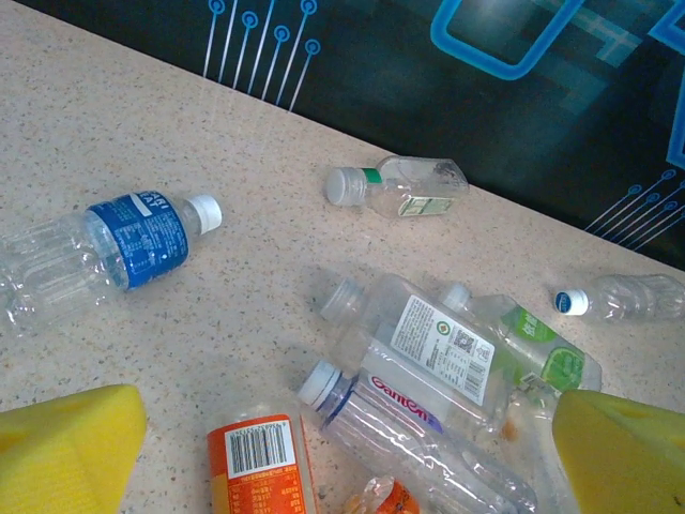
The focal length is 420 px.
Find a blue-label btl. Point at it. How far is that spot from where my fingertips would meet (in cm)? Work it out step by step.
Where the fingertips would meet: pixel (348, 409), depth: about 9.3 cm
Blue-label btl: pixel (118, 246), depth: about 26.5 cm
Forward = object depth - fingertip depth = 26.5 - 9.3 = 17.2 cm
Right of the fingertips: about -14.5 cm
Down from the fingertips: about -4.0 cm
Distance = sqrt(forward^2 + right^2 + down^2) = sqrt(17.2^2 + (-14.5)^2 + (-4.0)^2) = 22.8 cm
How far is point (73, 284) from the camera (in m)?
0.258
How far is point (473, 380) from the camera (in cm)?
32.7
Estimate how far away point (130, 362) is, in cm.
28.4
